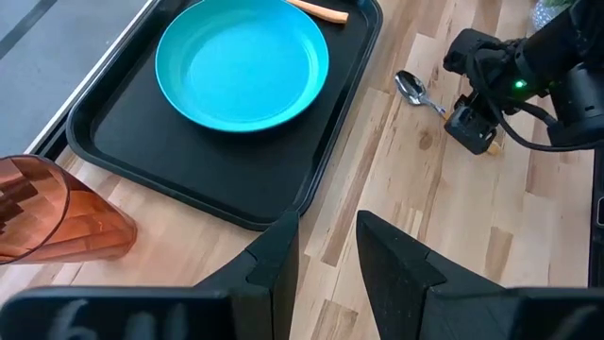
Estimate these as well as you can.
(1) In photo terms, if a rope tied to the cup at pixel (63, 226) is pulled rightwards, does the cup at pixel (63, 226) move away from the centre or toward the centre?
Solution: Toward the centre.
(2) Rotate the picture 90 degrees anticlockwise: which edge, top or bottom, is the spoon at pixel (410, 85) now closer to?
Solution: Top.
(3) By the rule that equal-sized things look smaller with distance, which of two equal-sized objects at these positions would seem smallest, the spoon at pixel (410, 85) or the cup at pixel (63, 226)?
Solution: The spoon.
(4) If a sheet were pulled sideways across the picture so it covered the spoon at pixel (410, 85) before the cup at pixel (63, 226), which side would it come from, left or right?
Solution: Right.
